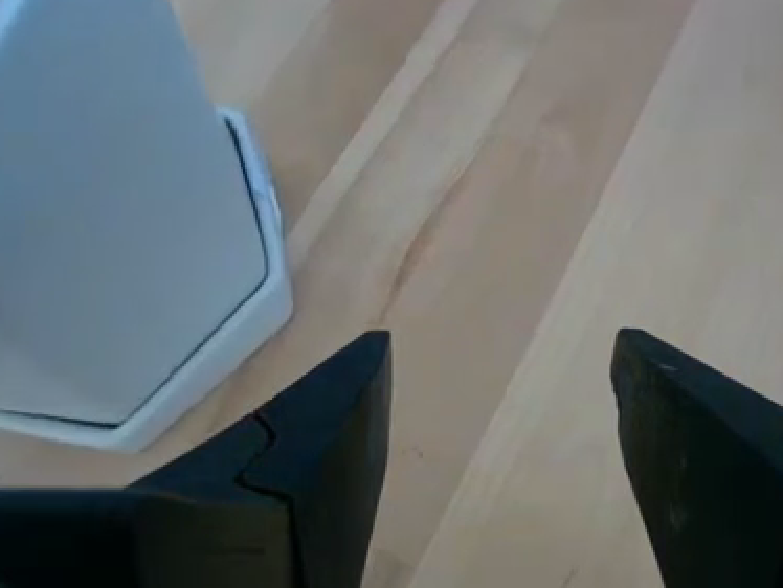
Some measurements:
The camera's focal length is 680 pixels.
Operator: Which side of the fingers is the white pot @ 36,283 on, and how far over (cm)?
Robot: left 8.6
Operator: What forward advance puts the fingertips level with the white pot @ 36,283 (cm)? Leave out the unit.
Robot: 1.8
